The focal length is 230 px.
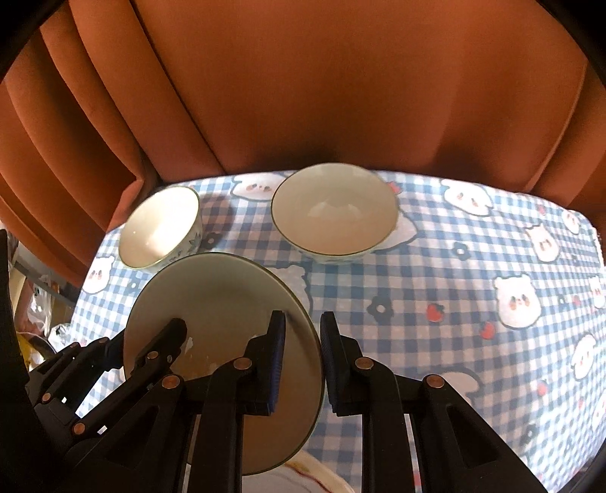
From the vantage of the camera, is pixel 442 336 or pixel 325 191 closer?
pixel 442 336

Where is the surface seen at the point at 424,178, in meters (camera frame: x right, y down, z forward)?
(0.195, -0.130, 0.316)

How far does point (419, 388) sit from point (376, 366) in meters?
0.018

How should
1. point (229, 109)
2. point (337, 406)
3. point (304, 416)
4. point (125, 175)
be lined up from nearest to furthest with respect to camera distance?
point (337, 406) < point (304, 416) < point (229, 109) < point (125, 175)

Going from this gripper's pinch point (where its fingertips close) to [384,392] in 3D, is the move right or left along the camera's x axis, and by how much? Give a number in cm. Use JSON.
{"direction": "right", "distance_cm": 2.4}

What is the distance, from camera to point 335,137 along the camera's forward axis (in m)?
0.298

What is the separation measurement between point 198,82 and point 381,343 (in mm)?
381

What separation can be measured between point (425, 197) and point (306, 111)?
0.213m

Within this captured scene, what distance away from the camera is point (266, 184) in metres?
0.352

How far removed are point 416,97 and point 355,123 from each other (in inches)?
3.75

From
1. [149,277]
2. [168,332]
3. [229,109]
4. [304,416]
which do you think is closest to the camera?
[304,416]

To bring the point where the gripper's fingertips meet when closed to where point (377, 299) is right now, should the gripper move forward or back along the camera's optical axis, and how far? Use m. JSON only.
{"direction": "forward", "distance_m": 0.112}

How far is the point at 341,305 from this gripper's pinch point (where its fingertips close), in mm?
121

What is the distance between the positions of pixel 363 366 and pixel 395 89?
0.976ft

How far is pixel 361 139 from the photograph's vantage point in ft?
0.971

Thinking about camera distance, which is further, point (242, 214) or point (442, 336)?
point (242, 214)

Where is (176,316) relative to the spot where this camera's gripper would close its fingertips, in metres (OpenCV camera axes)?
(-0.082, 0.000, 0.004)

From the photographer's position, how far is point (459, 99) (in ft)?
0.640

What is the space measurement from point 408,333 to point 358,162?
259mm

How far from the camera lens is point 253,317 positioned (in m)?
0.130

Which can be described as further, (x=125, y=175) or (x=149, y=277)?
(x=125, y=175)

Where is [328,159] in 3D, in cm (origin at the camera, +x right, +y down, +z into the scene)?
(4.3, -15.7, 33.8)

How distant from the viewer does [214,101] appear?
0.246m

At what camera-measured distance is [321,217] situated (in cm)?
26.8

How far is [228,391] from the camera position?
0.200 feet

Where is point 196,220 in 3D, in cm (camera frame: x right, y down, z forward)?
(-11.5, -4.3, 23.4)

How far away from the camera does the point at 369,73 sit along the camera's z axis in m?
0.200
